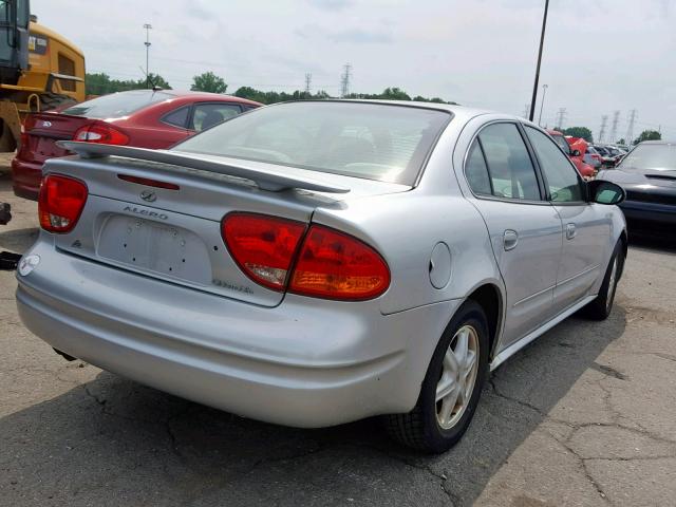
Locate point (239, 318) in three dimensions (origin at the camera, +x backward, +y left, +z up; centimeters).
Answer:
(-214, 33, -22)

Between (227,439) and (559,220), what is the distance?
219 cm

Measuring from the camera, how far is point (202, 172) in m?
2.33

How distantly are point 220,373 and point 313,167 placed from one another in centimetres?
105

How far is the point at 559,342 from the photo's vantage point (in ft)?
14.8

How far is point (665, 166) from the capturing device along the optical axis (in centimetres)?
962

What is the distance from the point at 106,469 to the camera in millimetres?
2471

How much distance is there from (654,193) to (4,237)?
801cm

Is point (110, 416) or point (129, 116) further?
point (129, 116)

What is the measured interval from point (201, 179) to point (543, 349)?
2913 millimetres

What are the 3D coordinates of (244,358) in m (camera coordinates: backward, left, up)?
(-2.09, 0.31, -0.34)

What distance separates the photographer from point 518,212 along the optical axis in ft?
10.5

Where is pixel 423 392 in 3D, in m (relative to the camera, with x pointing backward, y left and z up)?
(-2.50, -0.33, -0.54)

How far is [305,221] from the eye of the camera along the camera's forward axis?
2137 millimetres

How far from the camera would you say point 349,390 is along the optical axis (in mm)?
2143

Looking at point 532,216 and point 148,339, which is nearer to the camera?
point 148,339

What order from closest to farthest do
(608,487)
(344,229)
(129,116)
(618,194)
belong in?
(344,229) < (608,487) < (618,194) < (129,116)

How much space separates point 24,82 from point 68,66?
3.01m

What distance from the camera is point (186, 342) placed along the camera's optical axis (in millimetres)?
2156

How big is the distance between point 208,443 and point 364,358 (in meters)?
0.98

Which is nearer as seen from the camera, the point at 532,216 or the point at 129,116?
the point at 532,216

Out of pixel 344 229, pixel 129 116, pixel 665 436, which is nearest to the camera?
pixel 344 229

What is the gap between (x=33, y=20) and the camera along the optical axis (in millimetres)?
12172
